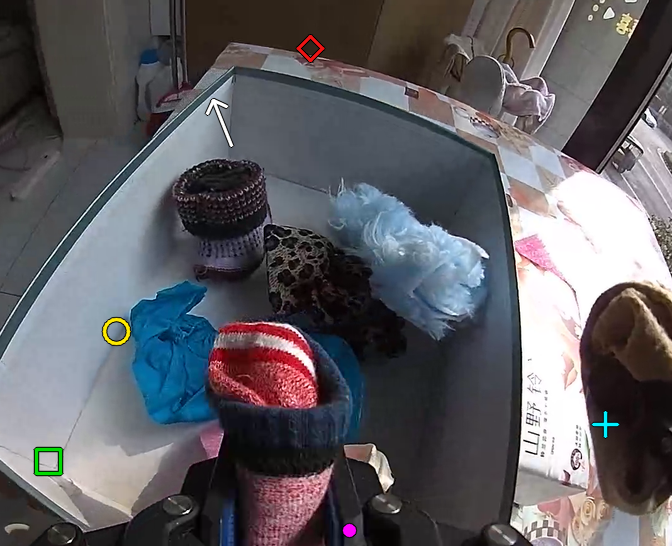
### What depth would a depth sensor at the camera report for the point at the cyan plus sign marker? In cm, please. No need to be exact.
9

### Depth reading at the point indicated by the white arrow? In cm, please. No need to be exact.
24

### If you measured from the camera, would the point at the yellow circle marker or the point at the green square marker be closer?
point at the green square marker

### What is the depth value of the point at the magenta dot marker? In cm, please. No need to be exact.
7

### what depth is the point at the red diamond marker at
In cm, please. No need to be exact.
99

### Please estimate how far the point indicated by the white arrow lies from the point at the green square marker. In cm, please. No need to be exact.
25

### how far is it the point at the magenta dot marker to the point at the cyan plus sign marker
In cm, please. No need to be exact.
9

